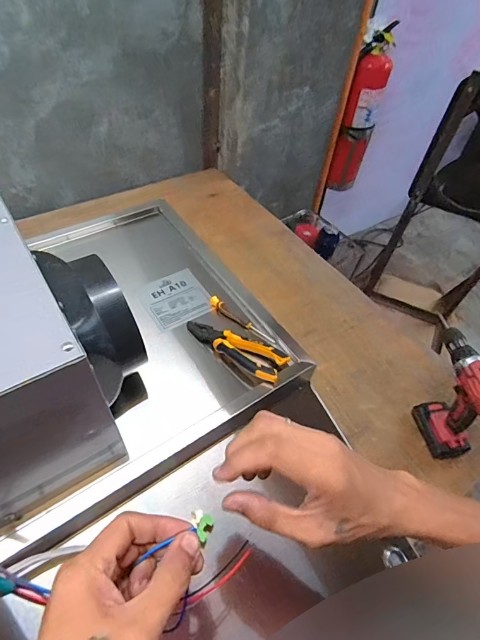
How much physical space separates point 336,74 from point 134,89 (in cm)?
73.2

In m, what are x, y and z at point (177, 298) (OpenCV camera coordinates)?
(-0.105, -0.035, 0.630)

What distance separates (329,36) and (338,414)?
3.948ft

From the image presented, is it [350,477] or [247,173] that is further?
[247,173]

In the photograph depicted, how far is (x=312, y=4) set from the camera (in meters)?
1.108

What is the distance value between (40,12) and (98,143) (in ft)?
1.097

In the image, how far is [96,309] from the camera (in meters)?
0.393

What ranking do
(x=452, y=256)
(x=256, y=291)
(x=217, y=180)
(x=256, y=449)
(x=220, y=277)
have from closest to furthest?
(x=256, y=449) < (x=220, y=277) < (x=256, y=291) < (x=217, y=180) < (x=452, y=256)

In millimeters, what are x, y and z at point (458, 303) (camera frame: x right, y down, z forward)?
(1238, -95, 2123)

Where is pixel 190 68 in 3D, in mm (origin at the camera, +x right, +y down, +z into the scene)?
(-154, -784, 1169)

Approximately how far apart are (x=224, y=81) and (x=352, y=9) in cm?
49.0

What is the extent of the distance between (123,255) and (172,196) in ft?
2.115

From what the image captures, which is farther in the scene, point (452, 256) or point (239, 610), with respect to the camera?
point (452, 256)

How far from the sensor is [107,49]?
3.312ft

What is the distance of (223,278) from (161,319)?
0.133 m

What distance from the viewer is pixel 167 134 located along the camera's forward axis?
1.267m

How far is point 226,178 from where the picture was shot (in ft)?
4.512

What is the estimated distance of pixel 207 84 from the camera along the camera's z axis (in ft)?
4.027

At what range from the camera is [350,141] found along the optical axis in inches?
66.92

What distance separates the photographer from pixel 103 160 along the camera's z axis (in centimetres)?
120.6

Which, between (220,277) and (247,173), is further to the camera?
(247,173)

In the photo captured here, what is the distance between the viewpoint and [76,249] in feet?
2.269

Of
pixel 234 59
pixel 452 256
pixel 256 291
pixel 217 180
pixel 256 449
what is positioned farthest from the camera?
pixel 452 256
